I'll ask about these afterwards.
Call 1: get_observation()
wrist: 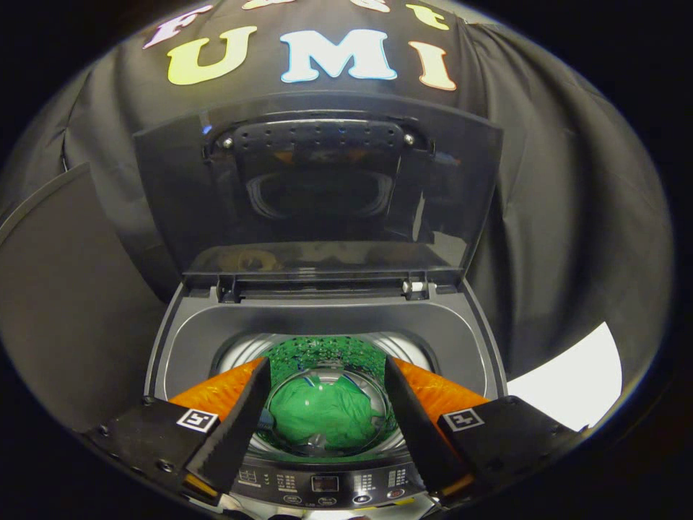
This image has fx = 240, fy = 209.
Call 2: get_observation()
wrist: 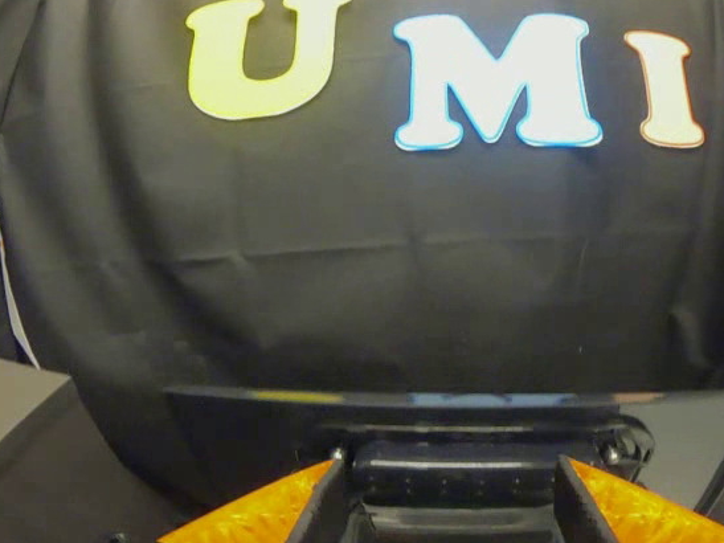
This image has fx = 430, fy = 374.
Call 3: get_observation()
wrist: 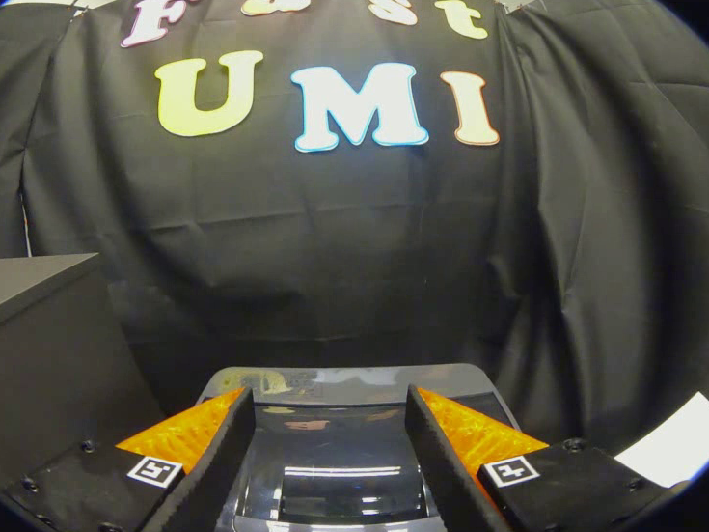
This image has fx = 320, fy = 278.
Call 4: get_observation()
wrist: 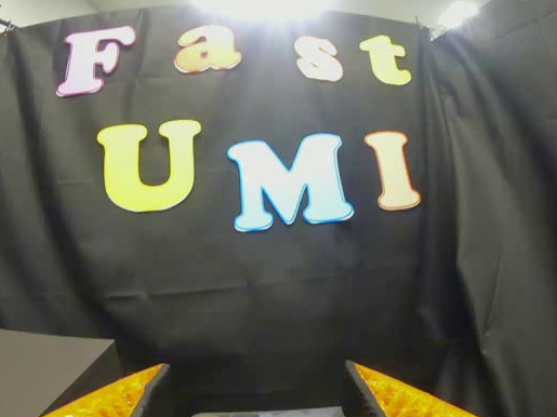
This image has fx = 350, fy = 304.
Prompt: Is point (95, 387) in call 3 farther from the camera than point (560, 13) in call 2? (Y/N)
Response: N

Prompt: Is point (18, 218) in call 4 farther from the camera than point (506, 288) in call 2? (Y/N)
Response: Y

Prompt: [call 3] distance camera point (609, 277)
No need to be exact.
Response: ~0.66 m

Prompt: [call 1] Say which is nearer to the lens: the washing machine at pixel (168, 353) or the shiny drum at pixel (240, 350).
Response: the washing machine

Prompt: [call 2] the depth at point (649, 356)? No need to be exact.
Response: ~0.77 m

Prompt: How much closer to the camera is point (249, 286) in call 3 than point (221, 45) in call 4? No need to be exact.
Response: 0.31 m

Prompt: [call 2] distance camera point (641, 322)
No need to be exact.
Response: ~0.75 m

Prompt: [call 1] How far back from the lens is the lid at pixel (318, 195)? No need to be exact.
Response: ~0.22 m

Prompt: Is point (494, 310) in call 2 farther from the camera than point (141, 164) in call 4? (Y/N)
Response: N

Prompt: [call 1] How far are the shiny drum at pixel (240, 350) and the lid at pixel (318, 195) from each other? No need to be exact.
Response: ~0.24 m

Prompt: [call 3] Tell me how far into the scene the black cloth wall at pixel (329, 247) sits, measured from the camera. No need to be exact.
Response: ~0.86 m

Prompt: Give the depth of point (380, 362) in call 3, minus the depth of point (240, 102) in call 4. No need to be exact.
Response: -0.15 m

